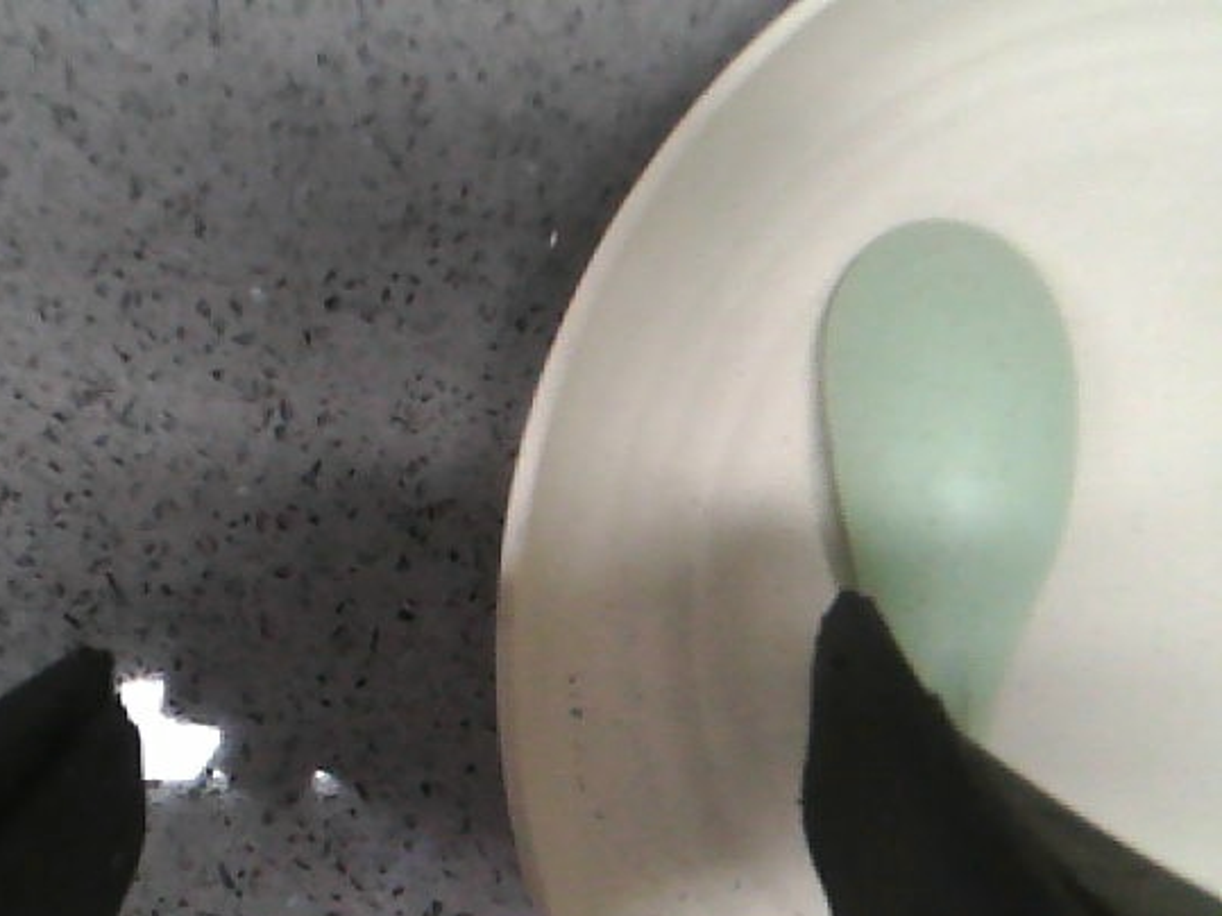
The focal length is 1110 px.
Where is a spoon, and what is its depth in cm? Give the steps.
Location: (951, 434)
Edges: (826, 476), (1073, 476)
Span in the image = 1073 - 826 = 247 px
Real span ≈ 3.6 cm
Distance from the camera = focal length × real span / span in the image = 1110 × 3.6 / 247 = 16.2 cm
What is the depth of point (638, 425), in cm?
15.8
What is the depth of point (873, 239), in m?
0.170
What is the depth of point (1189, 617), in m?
0.173
